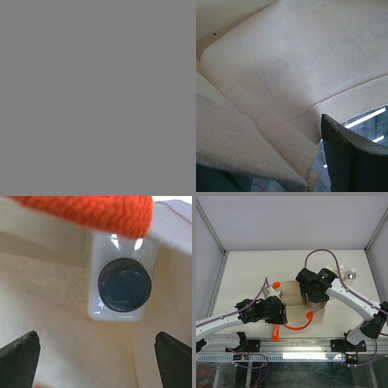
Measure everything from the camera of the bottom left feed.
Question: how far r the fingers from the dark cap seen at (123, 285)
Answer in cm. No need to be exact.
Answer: I estimate 4 cm.

